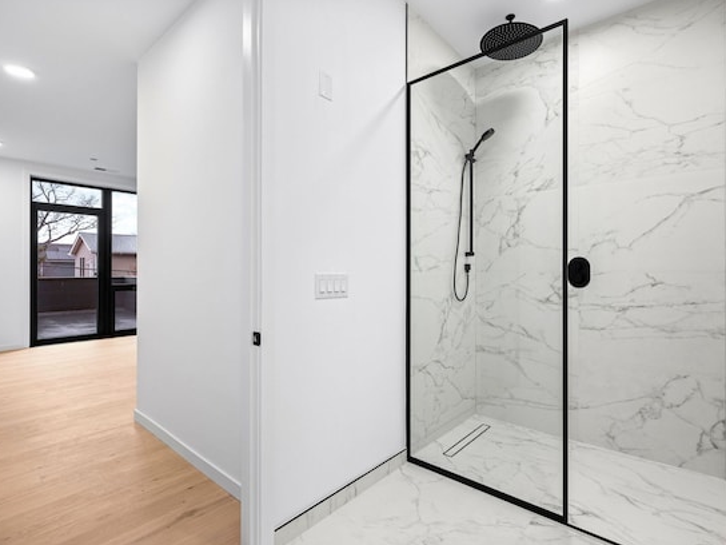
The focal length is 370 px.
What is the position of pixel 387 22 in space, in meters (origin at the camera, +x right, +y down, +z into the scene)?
(0.14, -1.36, 2.05)

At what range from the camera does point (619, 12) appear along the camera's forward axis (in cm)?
217

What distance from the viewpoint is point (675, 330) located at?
1987 mm

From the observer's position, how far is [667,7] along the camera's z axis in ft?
6.62

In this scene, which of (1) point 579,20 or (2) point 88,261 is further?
(2) point 88,261

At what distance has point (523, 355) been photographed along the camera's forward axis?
2.09 m

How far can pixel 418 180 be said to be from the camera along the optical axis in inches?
88.1

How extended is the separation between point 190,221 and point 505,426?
7.44 ft

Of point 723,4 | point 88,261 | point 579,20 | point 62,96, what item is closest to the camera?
point 723,4

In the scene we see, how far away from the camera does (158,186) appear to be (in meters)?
2.59

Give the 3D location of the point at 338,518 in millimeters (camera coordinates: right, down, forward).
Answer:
(-106, 1117, 1691)

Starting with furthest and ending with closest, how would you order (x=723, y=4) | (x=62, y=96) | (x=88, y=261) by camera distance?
(x=88, y=261), (x=62, y=96), (x=723, y=4)

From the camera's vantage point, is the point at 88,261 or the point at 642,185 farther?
the point at 88,261

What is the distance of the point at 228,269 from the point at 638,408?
8.03 ft

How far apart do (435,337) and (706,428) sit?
1527 mm

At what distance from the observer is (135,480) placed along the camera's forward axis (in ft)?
6.88

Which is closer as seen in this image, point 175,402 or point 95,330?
point 175,402

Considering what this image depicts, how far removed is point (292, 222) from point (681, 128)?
85.7 inches

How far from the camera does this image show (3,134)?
14.9ft

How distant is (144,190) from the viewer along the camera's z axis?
2777 millimetres

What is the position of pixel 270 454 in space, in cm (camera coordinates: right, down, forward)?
(-36, 73, 151)

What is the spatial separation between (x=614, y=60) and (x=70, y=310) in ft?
24.7

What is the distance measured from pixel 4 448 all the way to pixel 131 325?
14.7 ft
